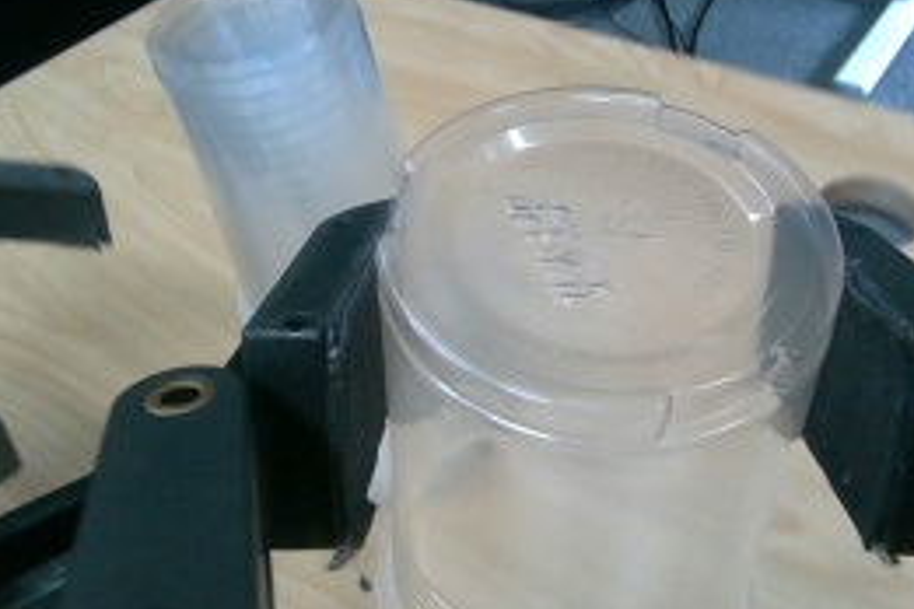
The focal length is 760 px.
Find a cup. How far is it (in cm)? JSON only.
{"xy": [611, 246], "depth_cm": 8.9}
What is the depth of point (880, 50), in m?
1.450
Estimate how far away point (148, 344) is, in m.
0.353
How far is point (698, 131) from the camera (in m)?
0.106
